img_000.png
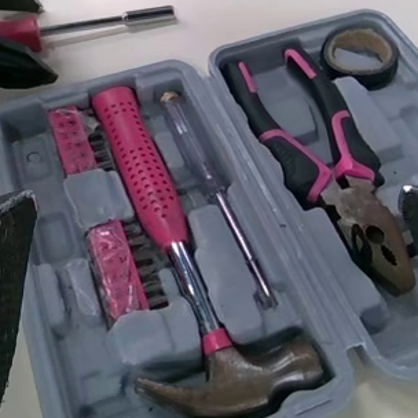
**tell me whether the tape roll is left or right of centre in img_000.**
Right.

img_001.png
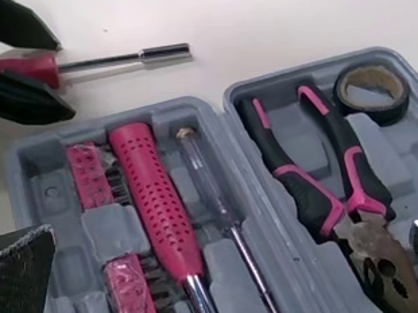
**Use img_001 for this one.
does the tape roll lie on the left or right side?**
Right.

